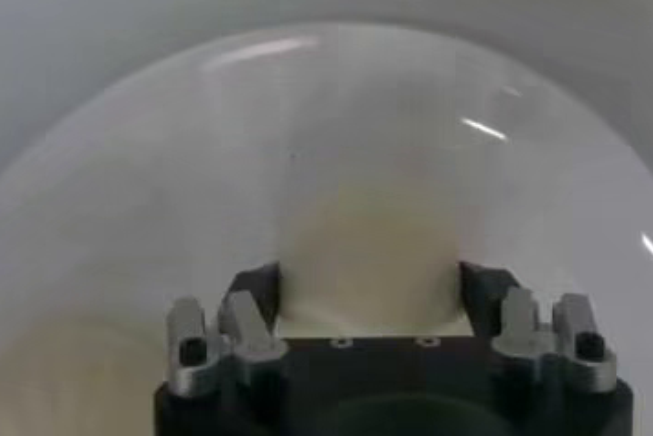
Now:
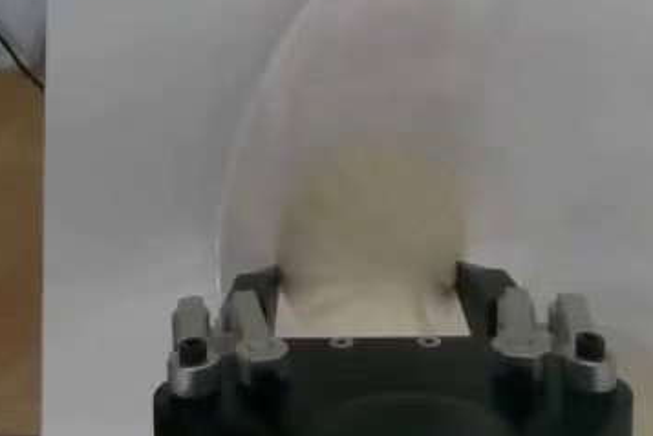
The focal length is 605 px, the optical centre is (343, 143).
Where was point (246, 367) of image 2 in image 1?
on the gripper
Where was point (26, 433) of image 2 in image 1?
out of view
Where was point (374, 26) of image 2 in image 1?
[100, 185]
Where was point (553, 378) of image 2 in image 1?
on the gripper
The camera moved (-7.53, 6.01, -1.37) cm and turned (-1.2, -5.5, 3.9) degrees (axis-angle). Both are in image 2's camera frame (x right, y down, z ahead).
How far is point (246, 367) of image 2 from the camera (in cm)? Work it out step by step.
Match in image 1: it moves with the camera, so can't triangulate
Depth: about 15.1 cm
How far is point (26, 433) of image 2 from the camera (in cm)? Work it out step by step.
Match in image 1: out of view, so can't triangulate
Depth: about 102.8 cm
